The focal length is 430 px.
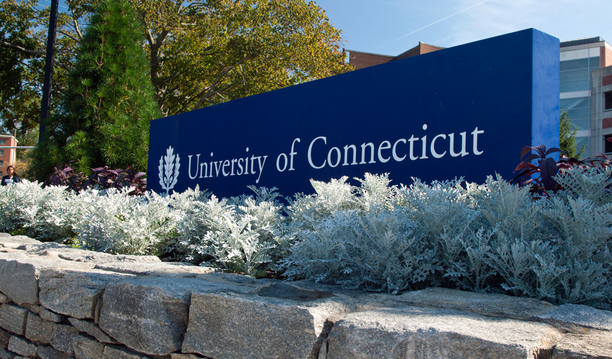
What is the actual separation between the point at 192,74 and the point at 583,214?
15.9 metres

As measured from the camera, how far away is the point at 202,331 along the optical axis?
1784mm

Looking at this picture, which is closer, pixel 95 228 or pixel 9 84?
pixel 95 228

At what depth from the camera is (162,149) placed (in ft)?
18.3

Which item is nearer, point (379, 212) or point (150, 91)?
point (379, 212)

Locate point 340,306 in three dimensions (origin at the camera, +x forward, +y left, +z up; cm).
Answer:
(162, -13, -47)

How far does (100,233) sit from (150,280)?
1.48m

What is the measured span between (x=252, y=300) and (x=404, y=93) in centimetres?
211

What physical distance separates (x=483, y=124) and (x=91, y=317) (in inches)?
101

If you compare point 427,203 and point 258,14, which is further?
point 258,14

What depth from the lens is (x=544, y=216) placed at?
74.7 inches

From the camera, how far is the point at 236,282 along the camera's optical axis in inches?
85.8

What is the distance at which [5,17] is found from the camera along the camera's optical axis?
1466cm

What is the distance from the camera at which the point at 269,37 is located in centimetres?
1473

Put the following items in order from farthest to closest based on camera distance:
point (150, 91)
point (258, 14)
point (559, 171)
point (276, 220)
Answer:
point (258, 14) > point (150, 91) > point (276, 220) > point (559, 171)

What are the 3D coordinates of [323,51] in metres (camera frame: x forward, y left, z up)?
(15.39, -0.63, 4.53)

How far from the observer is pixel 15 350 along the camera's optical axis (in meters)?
2.76

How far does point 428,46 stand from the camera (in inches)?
1443

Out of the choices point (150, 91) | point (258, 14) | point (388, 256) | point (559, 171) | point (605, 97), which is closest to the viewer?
point (388, 256)

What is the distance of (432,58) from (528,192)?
1417 millimetres

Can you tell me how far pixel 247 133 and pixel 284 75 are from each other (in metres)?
11.4

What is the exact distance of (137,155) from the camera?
723 centimetres

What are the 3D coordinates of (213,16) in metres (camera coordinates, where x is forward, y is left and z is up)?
(14.95, 3.21, 5.62)
